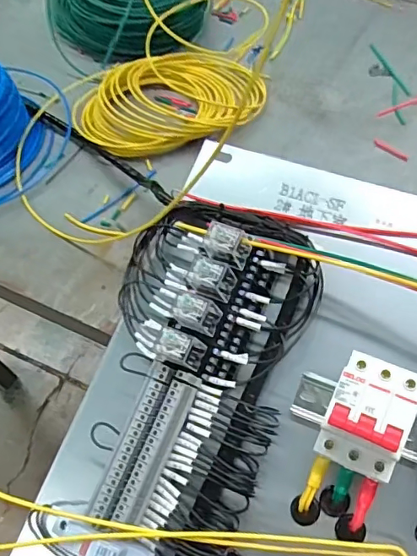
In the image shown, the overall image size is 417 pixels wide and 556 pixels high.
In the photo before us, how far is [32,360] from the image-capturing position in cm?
122.3

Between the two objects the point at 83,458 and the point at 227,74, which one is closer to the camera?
the point at 83,458

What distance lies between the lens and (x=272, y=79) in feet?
2.219

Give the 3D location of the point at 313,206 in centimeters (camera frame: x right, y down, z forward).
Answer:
(9.4, -6.3, 44.9)

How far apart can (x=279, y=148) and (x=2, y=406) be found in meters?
0.908

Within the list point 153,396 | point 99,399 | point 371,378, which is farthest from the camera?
point 99,399

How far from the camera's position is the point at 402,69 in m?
0.664

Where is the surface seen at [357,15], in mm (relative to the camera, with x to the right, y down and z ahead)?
(214, -372, 738)

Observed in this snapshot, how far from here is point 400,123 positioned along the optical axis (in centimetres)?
60.3

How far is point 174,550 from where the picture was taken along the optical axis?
370 mm

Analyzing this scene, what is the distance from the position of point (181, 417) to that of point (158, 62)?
492 millimetres

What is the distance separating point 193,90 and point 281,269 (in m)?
0.331

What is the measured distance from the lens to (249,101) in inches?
25.45

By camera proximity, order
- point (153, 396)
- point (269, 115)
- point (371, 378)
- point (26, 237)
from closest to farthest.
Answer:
point (371, 378), point (153, 396), point (26, 237), point (269, 115)

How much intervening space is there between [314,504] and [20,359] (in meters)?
0.970

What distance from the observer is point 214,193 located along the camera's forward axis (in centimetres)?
46.7

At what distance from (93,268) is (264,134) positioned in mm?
253

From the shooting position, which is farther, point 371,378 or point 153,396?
point 153,396

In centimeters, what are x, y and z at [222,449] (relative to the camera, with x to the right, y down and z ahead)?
(1.1, 13.5, 38.7)

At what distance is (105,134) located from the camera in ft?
2.077

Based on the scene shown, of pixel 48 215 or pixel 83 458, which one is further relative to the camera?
pixel 48 215

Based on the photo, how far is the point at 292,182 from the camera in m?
0.466

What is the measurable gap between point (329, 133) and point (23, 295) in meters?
0.385
